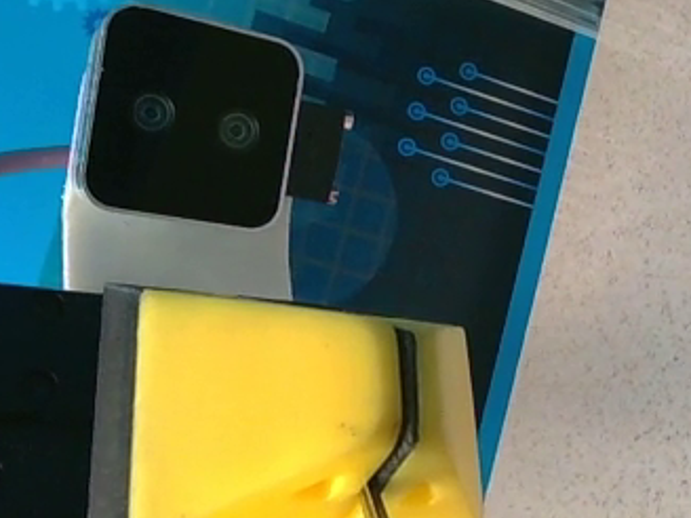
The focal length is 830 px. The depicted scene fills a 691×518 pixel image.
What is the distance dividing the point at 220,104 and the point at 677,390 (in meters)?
0.369

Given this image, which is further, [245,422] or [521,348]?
[521,348]

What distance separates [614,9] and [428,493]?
0.710m

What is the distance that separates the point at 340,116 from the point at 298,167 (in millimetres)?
17

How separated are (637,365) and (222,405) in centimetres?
45.5

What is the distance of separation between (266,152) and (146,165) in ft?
0.082

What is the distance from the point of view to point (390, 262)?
773 mm

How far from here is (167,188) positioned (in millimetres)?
174

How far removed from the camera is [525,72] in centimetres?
81.2

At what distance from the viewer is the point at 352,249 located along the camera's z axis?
767mm

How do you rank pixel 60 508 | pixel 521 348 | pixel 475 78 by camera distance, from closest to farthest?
1. pixel 60 508
2. pixel 521 348
3. pixel 475 78

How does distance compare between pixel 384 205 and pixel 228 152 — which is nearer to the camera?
pixel 228 152

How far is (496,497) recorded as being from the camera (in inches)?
26.01

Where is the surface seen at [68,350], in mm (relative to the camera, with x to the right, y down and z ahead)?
(-51, 17, 156)

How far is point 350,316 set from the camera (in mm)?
99

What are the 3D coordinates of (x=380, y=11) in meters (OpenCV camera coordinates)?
(0.034, -0.237, 0.790)

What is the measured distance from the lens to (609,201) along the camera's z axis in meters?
0.616

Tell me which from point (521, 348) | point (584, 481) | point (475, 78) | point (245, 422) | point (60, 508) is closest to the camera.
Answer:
point (245, 422)

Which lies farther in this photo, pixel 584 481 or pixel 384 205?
pixel 384 205

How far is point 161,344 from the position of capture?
4.18 inches

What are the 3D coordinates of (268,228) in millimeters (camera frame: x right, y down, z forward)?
(-16, -7, 182)

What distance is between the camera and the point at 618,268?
568mm
